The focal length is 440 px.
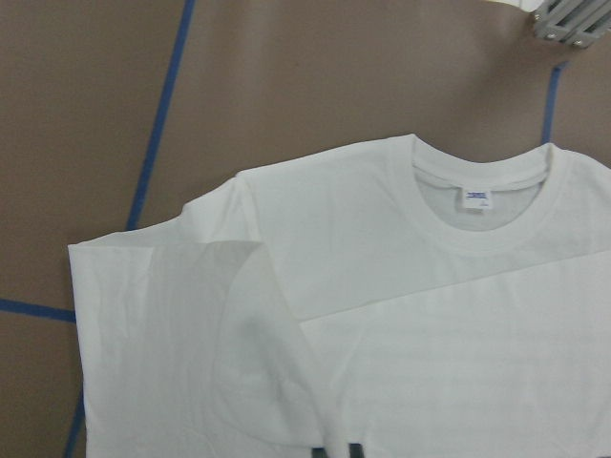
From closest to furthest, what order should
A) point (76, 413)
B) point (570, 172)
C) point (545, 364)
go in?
point (76, 413) < point (545, 364) < point (570, 172)

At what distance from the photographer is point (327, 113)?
0.454 m

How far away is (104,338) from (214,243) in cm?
12.8

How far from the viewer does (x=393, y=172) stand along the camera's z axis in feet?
1.482

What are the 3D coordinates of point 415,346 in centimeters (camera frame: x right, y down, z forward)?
(10.6, 11.2, 43.0)

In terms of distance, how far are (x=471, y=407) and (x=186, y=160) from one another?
14.35 inches

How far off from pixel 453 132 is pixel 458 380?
251mm

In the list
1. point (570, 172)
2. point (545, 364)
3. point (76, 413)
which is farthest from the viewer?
point (570, 172)

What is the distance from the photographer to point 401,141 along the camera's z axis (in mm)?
456

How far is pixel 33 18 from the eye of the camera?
0.434 m

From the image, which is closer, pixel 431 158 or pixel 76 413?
pixel 76 413

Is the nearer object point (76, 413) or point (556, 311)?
point (76, 413)

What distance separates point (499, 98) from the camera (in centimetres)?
47.5

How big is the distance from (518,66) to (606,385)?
34.4 cm

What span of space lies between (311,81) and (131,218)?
226 mm

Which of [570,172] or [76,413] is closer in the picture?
[76,413]

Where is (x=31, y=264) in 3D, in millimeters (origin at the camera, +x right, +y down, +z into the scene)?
(-250, 30, 405)

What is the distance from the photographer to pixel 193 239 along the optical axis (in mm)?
422

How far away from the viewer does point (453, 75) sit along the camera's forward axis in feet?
1.552

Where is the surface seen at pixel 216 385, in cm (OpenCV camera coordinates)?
(-7.7, 13.3, 38.3)

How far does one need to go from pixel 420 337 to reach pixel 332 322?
8.7 centimetres

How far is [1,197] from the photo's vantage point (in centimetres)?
40.9

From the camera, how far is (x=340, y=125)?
454 millimetres
